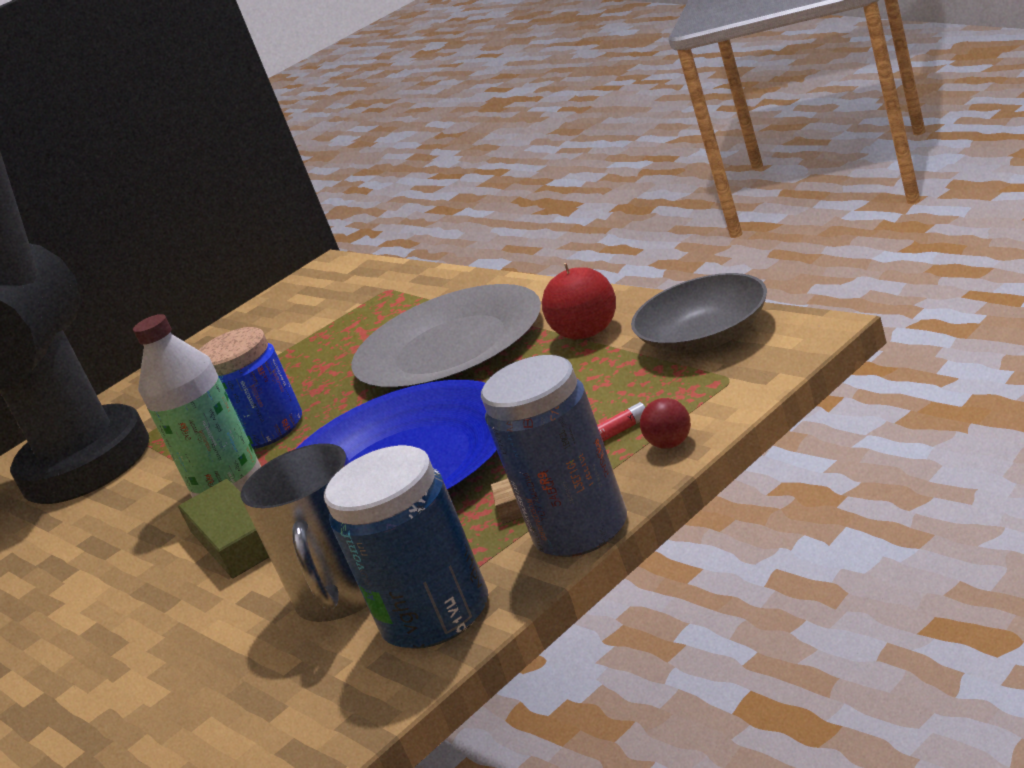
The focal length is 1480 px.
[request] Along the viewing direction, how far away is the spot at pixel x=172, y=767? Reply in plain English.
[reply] It's 1.01 m away.
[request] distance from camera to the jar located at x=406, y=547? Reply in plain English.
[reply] 0.99 m, roughly.
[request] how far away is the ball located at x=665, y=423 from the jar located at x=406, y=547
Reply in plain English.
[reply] It's about 0.25 m.
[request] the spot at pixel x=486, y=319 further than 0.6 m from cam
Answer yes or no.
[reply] Yes
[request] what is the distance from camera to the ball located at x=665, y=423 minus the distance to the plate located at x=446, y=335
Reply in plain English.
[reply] My estimate is -0.35 m.
